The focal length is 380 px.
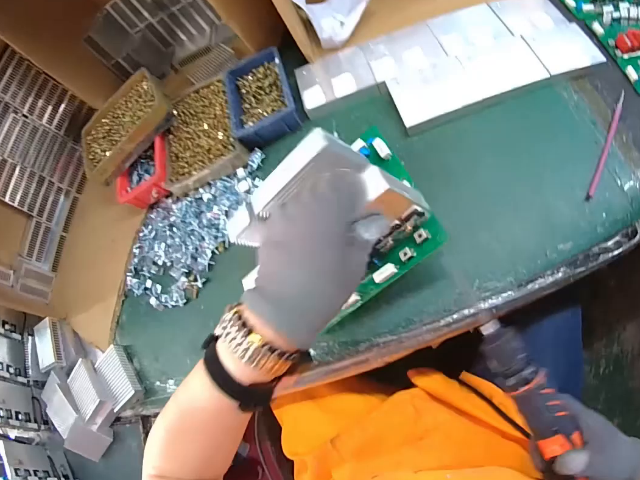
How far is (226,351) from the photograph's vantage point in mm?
282

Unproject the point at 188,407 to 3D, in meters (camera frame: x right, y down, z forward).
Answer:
(-0.115, 0.141, 0.282)

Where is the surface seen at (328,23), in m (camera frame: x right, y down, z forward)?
(0.003, -0.337, 0.516)

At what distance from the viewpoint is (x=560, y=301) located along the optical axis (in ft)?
3.114

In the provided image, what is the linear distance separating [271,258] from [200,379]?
12.2cm

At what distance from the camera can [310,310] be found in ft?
0.921

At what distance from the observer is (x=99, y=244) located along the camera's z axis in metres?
0.603

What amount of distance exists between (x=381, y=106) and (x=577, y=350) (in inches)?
18.25

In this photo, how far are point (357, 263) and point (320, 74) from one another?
1.117 ft

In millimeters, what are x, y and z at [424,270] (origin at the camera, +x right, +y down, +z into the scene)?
(118, 36, 415)

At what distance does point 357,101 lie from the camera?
50.2cm

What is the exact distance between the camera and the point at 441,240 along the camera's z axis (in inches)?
13.35

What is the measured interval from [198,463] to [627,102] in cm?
67.2

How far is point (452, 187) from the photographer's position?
1.402 ft

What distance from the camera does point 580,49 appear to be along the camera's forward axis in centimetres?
37.9

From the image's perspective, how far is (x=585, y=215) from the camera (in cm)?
35.6
